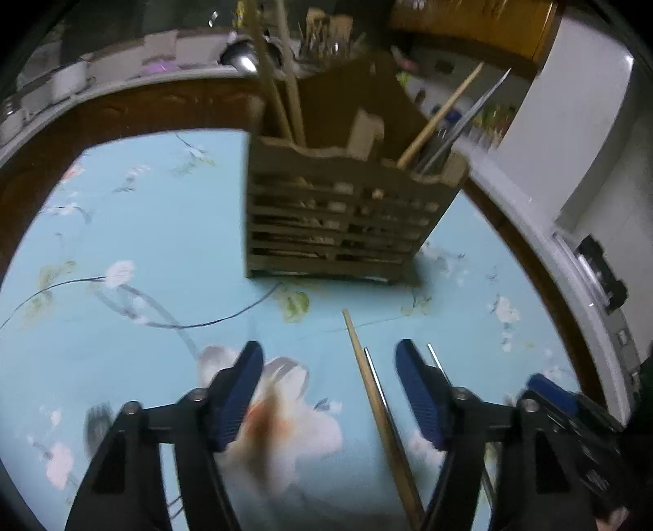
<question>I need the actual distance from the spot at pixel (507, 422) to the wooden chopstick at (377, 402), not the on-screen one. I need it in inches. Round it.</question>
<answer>5 in</answer>
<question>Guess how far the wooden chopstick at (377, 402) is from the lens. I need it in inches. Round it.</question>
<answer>7 in</answer>
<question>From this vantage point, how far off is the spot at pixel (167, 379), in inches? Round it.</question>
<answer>6 in</answer>
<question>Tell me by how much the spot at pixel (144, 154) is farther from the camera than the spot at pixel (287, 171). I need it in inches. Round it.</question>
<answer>6 in</answer>
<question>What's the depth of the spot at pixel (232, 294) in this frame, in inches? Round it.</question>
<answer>8 in</answer>
